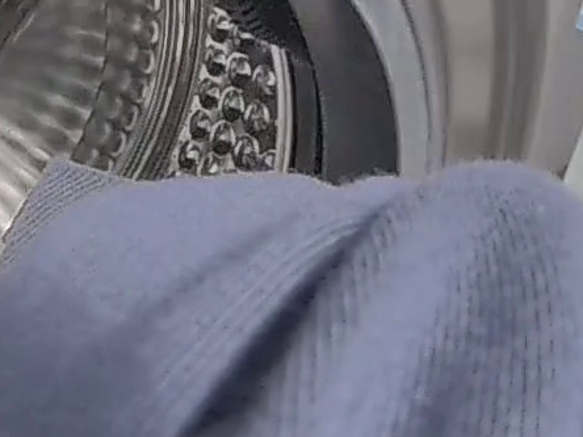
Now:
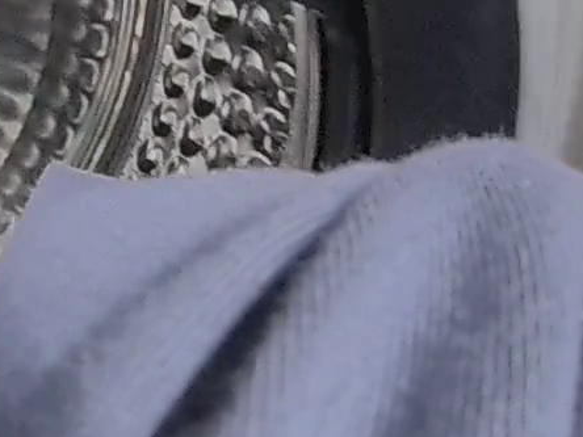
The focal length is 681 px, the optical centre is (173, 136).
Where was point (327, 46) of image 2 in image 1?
[293, 69]
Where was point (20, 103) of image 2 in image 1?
[81, 113]
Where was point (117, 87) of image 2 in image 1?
[162, 99]
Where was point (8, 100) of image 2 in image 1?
[72, 111]
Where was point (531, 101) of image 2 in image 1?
[405, 105]
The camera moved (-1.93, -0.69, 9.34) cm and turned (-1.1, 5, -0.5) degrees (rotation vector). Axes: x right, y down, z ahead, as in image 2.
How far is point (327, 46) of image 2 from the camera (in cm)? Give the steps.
Match in image 1: (293, 69)
Lens distortion: small
Without the rotation = (293, 69) rotated by (1.1, -5, 0.5) degrees = (233, 57)
Shift in x = 233 − 327 = -94 px
Pixels from centre = 233 − 173 = 60 px
Depth = (focal length × move right − pixels from centre × move ahead) ÷ shift = (681 × (-1.93) − 60 × 9.34) ÷ (-94) = (-1314.33 − 560.4) ÷ (-94) = -1874.73 ÷ (-94) = 19.9 cm
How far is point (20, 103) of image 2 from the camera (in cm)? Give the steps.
Match in image 1: (81, 113)
Lens distortion: small
Without the rotation = (81, 113) rotated by (1.1, -5, 0.5) degrees = (20, 98)
Shift in y = 98 − 103 = -5 px, too small to triangulate
Estimated depth ≈ 44.2 cm
